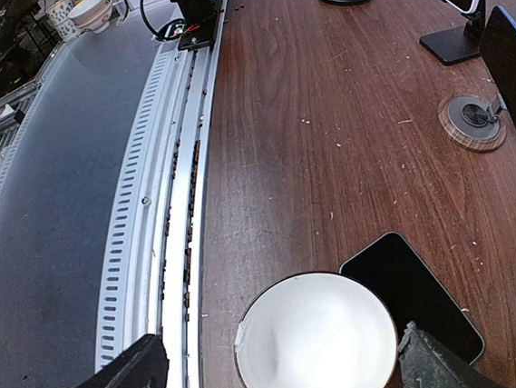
Would you need to slide right to line up with the phone located at 388,267? Yes.
Determine if the white bowl located at 316,344 is positioned left of the end effector. No.
Report the depth value at the phone located at 388,267. Answer in centimetres. A rough figure will do. 26 centimetres.
Question for the scene: gripper goes 12 centimetres ahead in its facing direction — is the white bowl located at 316,344 still beyond it? No.
